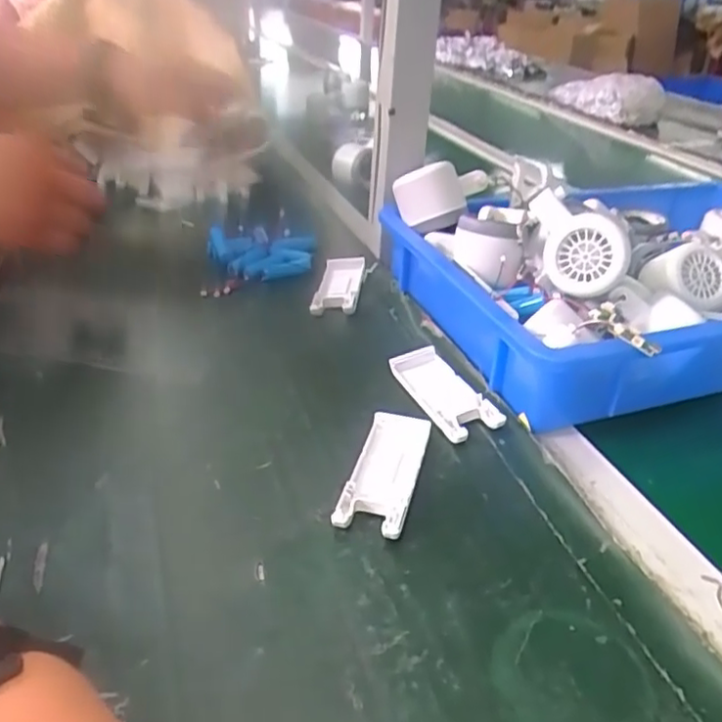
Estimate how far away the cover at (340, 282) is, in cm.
61.8
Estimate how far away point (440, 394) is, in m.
0.468
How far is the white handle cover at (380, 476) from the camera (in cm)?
40.8
